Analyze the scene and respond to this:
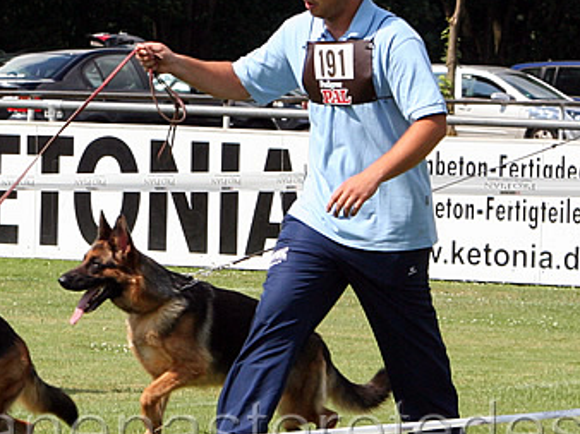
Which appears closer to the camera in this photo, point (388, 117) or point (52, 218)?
point (388, 117)

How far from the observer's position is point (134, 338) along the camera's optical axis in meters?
15.1

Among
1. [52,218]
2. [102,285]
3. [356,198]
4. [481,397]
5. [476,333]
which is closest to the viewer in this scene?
[356,198]

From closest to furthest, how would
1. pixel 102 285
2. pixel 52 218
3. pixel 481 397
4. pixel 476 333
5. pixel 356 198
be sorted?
pixel 356 198
pixel 102 285
pixel 481 397
pixel 476 333
pixel 52 218

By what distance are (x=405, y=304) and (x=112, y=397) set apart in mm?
5815

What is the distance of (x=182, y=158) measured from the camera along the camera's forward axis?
3122 centimetres

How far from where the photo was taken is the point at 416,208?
1198 centimetres

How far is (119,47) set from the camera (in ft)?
167

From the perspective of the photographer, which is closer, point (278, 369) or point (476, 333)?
point (278, 369)

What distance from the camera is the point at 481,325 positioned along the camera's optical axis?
25428 millimetres

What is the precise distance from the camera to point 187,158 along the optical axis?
31.2 m

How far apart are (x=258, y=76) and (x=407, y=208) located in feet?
3.10

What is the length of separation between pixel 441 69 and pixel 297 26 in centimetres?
4544

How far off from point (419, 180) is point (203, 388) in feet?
12.2

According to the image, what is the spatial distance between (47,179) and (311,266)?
28.1 ft

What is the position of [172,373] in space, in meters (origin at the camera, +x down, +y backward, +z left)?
(0.69, -14.99, 0.52)

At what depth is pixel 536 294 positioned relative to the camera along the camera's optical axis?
1151 inches

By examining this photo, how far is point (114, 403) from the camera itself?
56.4ft

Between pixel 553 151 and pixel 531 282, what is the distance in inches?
46.2

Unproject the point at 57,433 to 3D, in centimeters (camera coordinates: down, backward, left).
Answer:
(94, -1474, 101)

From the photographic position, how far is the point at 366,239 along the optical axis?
1192 cm

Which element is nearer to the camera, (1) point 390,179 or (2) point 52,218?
(1) point 390,179

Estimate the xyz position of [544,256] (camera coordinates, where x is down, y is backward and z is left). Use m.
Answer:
(0.35, -30.05, -2.25)
